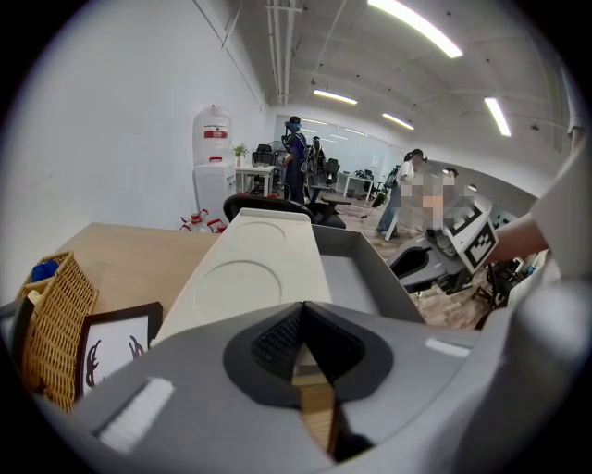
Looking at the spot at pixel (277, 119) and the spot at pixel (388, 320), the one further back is the spot at pixel (277, 119).
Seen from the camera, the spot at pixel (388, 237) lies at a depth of 2.05 m.
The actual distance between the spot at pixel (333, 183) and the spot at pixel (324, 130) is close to 1.75 m.
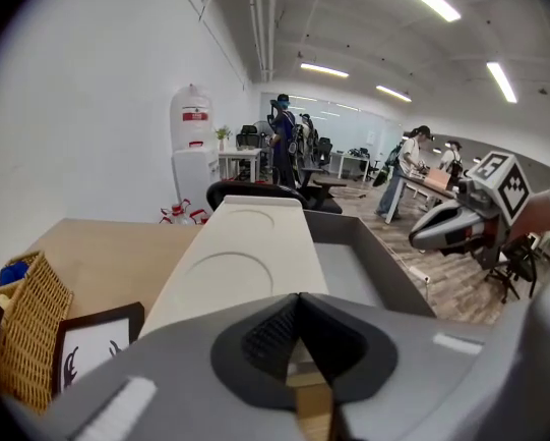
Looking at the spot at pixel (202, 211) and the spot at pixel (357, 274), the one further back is the spot at pixel (202, 211).
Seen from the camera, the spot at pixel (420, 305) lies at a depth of 0.12 m.
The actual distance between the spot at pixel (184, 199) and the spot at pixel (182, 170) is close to 0.24 m.
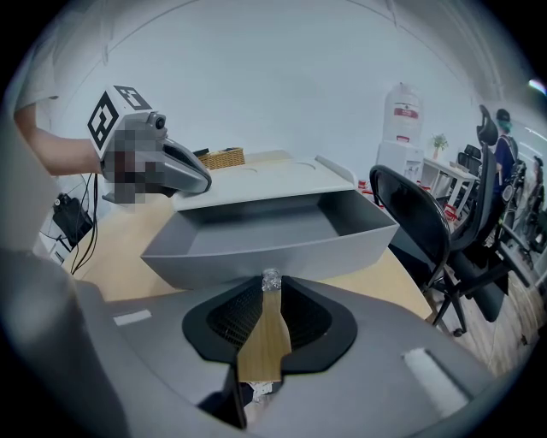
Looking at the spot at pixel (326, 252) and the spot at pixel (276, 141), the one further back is the spot at pixel (276, 141).
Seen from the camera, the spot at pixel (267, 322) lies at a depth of 0.10 m.
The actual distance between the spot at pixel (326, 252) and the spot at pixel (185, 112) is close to 1.13 m.
